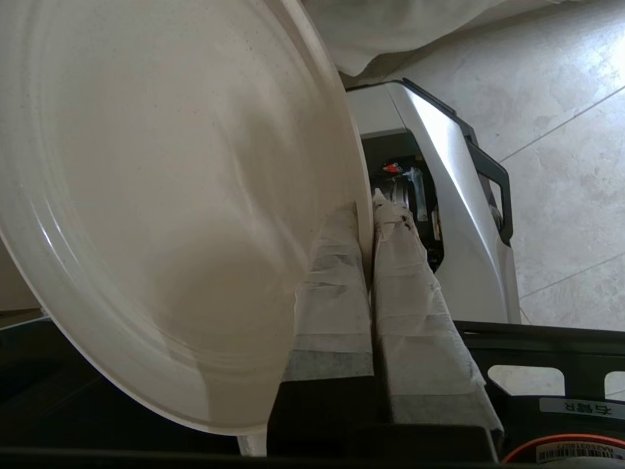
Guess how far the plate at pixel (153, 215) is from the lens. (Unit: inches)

About 8.2 inches

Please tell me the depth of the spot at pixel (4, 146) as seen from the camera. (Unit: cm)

About 18.9 centimetres

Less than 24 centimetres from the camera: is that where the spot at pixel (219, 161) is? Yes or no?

Yes

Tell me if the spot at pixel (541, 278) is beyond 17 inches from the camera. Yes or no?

Yes

